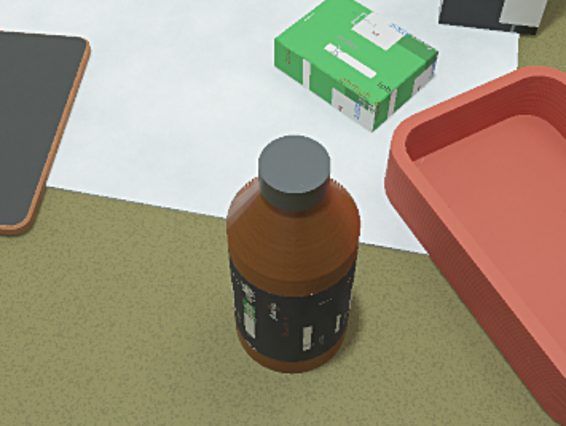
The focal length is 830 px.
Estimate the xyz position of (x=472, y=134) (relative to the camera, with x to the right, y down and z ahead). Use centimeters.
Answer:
(12.0, -4.9, 52.5)

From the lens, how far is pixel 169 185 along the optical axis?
0.506 metres

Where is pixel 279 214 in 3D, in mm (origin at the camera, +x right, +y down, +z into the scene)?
(-1, 1, 348)

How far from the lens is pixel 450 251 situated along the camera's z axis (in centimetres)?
45.2

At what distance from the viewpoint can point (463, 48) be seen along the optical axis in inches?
22.47

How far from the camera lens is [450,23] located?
22.87 inches

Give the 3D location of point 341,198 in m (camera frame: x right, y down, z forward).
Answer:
(0.026, -0.006, 0.365)

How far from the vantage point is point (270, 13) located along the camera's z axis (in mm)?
590

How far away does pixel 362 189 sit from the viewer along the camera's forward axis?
50.5 cm

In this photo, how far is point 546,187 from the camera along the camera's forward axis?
0.502 meters

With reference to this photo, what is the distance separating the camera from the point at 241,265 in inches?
14.56

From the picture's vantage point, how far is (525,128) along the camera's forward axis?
52.8 cm

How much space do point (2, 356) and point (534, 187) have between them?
32.0cm
